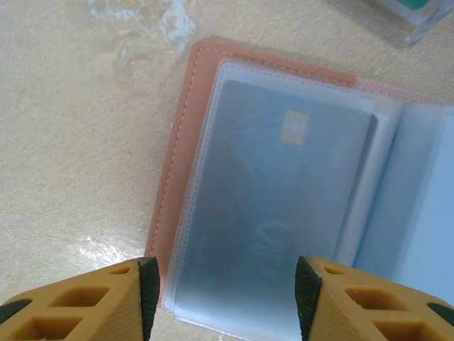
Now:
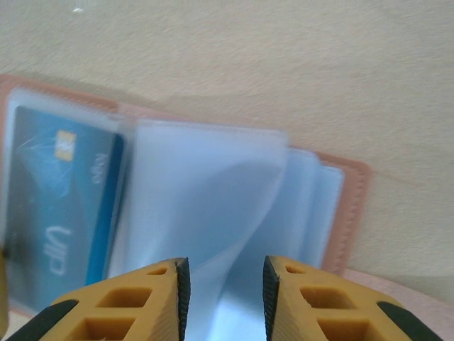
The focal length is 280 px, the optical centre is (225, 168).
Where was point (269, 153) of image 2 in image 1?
out of view
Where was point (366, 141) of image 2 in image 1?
out of view
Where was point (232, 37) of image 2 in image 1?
out of view
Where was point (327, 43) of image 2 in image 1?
out of view
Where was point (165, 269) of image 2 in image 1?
on the gripper
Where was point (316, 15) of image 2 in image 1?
out of view
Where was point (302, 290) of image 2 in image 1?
on the gripper
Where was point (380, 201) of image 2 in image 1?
out of view
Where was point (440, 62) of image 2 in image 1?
out of view
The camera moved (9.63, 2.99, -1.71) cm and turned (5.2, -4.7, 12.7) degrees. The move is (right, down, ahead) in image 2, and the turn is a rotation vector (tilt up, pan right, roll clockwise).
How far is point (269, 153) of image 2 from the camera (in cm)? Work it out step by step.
In image 1: out of view, so can't triangulate
Depth by eye ≈ 10.6 cm
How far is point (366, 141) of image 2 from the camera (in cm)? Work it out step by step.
In image 1: out of view, so can't triangulate
Depth by eye ≈ 10.5 cm
